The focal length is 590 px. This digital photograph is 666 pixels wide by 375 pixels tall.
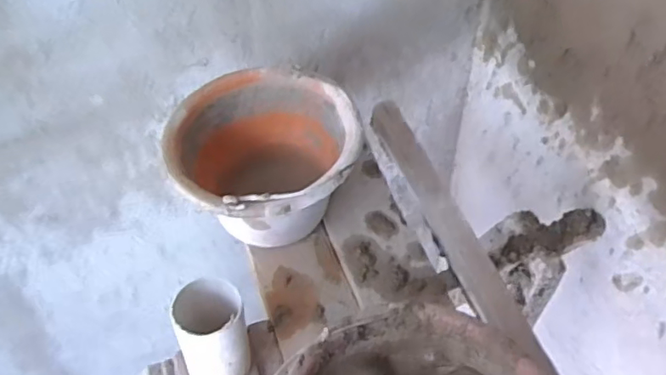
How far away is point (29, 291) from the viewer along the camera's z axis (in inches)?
47.47

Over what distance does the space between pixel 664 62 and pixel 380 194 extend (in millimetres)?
405

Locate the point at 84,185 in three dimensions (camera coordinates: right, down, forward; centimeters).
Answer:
(-43.7, -0.3, 103.1)

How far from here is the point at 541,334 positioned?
120.2cm

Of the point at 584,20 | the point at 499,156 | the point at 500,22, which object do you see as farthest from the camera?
the point at 499,156

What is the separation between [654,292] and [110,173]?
2.908 feet

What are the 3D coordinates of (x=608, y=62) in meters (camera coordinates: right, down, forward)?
(0.358, -0.162, 0.792)

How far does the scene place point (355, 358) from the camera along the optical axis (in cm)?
60.1

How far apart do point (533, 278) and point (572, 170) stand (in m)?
0.20

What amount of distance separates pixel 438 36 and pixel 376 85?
13.9 cm

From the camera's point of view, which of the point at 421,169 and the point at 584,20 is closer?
the point at 584,20

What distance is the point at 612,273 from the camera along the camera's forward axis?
934 mm

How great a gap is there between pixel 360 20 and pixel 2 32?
534mm

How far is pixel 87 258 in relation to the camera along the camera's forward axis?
1212 millimetres

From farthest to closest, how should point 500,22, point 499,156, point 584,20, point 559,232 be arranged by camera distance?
point 499,156
point 500,22
point 559,232
point 584,20

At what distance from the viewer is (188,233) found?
1.27 meters

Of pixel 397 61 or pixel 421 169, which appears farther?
pixel 397 61

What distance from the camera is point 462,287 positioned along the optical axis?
858mm

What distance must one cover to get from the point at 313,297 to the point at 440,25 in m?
0.55

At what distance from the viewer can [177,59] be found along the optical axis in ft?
2.99

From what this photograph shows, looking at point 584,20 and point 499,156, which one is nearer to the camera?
point 584,20

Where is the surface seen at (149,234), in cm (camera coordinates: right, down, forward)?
(-38.3, 9.7, 122.2)

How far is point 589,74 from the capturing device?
840 mm
